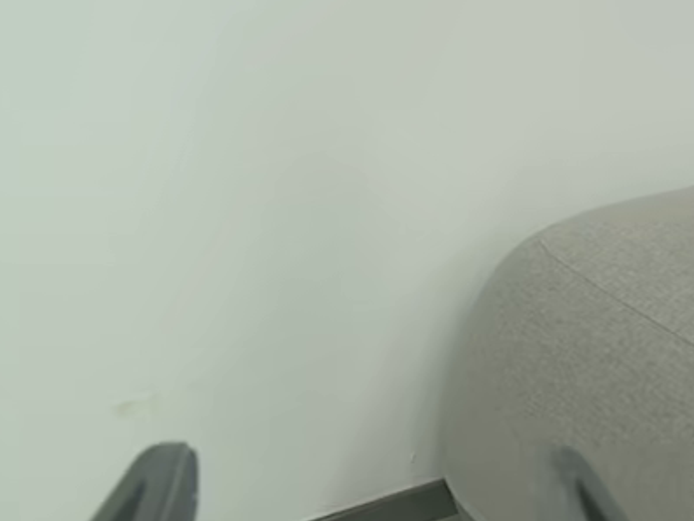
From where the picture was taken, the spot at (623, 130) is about 72.7 centimetres away.
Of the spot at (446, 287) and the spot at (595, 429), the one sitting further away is the spot at (446, 287).
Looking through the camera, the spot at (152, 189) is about 55.6 centimetres away.
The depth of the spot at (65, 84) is 51.0 centimetres.
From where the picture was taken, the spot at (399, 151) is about 63.3 centimetres away.
